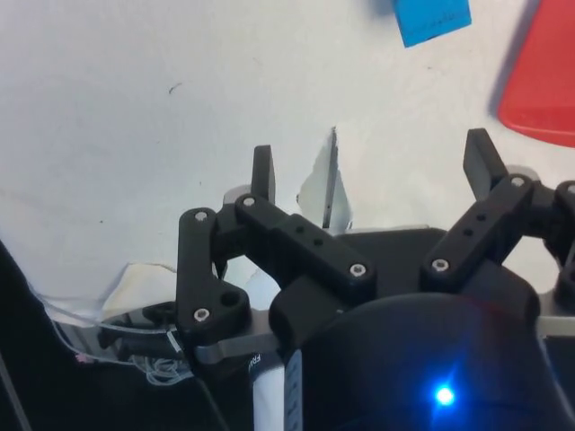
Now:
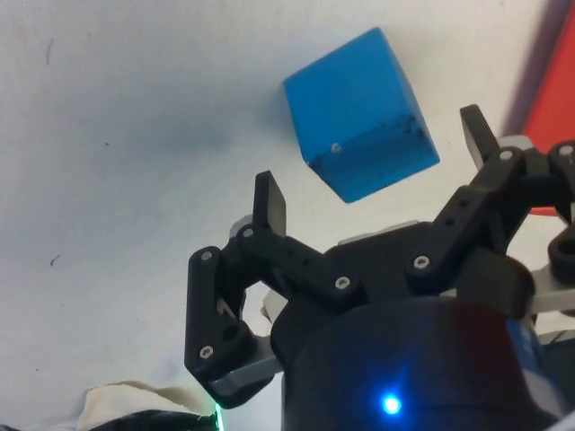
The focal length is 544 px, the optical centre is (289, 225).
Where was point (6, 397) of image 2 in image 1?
[61, 253]
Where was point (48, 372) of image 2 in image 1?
[109, 228]
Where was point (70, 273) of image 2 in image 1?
[177, 107]
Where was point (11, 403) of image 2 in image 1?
[60, 264]
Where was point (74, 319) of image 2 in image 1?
[156, 164]
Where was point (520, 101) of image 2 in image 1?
[523, 23]
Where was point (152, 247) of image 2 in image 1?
[242, 97]
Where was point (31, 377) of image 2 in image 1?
[93, 231]
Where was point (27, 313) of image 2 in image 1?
[127, 145]
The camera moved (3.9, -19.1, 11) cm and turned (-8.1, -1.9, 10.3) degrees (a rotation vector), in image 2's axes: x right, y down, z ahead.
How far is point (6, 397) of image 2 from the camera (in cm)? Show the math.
Same point in image 1: (61, 253)
Lens distortion: small
Corrected for the turn = (61, 253) rotated by (8.1, 1.9, -10.3) degrees = (84, 215)
Parallax in y = 215 − 397 = -182 px
Pixels from centre = 215 − 225 = -10 px
Depth = (focal length × move down − pixels from centre × move ahead) / parallax = (544 × (-19.1) − (-10) × 11) / (-182) = (-10390.4 − (-110)) / (-182) = -10280.4 / (-182) = 56.5 cm
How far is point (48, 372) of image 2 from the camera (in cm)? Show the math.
Same point in image 1: (109, 228)
Lens distortion: small
Corrected for the turn = (109, 228) rotated by (8.1, 1.9, -10.3) degrees = (124, 182)
Parallax in y = 182 − 372 = -190 px
Pixels from centre = 182 − 225 = -43 px
Depth = (focal length × move down − pixels from centre × move ahead) / parallax = (544 × (-19.1) − (-43) × 11) / (-190) = (-10390.4 − (-473)) / (-190) = -9917.4 / (-190) = 52.2 cm
